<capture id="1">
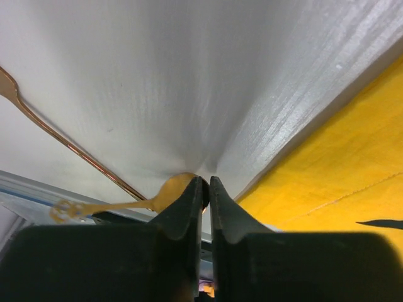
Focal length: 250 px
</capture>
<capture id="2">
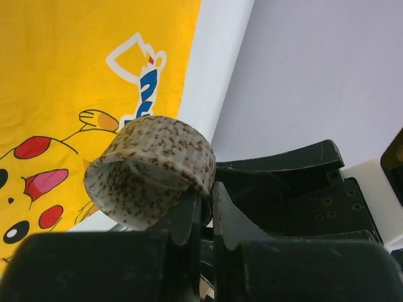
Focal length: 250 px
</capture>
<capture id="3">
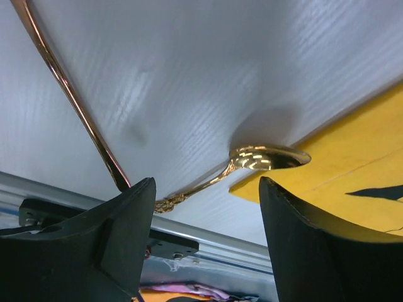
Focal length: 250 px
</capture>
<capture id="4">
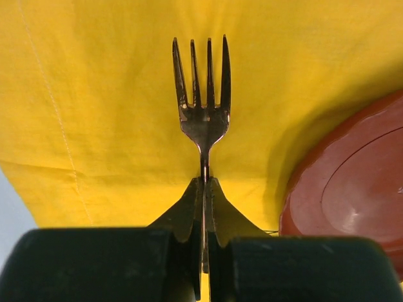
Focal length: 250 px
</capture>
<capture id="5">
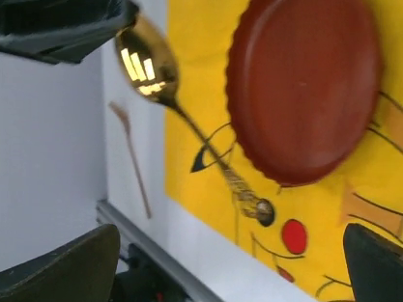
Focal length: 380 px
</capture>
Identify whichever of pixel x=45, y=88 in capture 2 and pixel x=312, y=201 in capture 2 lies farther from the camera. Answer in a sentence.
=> Pixel x=45, y=88 in capture 2 is deeper.
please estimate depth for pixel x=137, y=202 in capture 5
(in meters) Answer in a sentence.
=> The depth is 0.678 meters.
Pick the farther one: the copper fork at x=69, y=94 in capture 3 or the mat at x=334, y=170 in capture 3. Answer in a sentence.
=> I think the mat.
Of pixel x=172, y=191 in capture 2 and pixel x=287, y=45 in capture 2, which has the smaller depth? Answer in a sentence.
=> It looks like pixel x=172, y=191 in capture 2 is nearer.
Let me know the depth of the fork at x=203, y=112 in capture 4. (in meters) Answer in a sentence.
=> It's roughly 0.120 meters from the lens.
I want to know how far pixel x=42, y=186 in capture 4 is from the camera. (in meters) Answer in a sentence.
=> That's 0.162 meters.
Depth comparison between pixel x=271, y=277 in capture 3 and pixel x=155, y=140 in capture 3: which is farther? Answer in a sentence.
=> Pixel x=271, y=277 in capture 3 is more distant.
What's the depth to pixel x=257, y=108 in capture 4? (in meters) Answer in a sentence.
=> Its depth is about 0.128 meters.
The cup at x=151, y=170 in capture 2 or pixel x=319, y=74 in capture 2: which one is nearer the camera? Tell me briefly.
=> The cup at x=151, y=170 in capture 2, it seems.
